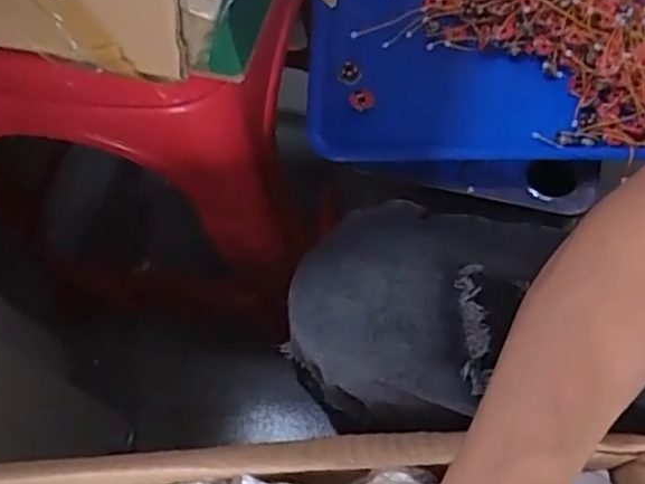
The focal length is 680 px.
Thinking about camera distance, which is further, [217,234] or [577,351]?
[217,234]

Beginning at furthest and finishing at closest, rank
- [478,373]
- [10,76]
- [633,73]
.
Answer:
[633,73] → [10,76] → [478,373]

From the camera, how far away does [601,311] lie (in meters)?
0.298

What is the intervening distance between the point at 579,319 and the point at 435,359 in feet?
0.260

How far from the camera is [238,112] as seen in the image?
0.513m

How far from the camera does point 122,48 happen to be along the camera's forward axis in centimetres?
37.9

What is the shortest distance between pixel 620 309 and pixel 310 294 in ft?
0.539

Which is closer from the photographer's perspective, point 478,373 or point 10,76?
point 478,373

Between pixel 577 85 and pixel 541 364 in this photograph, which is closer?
pixel 541 364

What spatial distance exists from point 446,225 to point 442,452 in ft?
0.412

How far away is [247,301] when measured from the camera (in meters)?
0.733

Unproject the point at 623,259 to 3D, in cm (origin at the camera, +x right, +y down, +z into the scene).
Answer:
(14.9, 0.9, 31.6)

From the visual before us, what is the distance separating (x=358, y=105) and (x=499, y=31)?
0.154 metres

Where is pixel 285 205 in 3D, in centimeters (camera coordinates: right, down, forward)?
(-3.1, -3.4, 63.7)

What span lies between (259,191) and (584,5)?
33.6cm

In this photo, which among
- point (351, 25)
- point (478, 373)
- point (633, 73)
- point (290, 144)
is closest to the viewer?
point (478, 373)

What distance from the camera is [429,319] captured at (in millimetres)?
342

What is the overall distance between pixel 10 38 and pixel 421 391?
0.959 feet

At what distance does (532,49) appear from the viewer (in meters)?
0.598

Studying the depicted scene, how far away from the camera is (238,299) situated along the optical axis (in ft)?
2.408

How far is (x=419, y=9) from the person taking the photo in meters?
0.631

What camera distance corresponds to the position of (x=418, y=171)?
1.809ft

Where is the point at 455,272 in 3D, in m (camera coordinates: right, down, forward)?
(0.071, 0.016, 0.354)
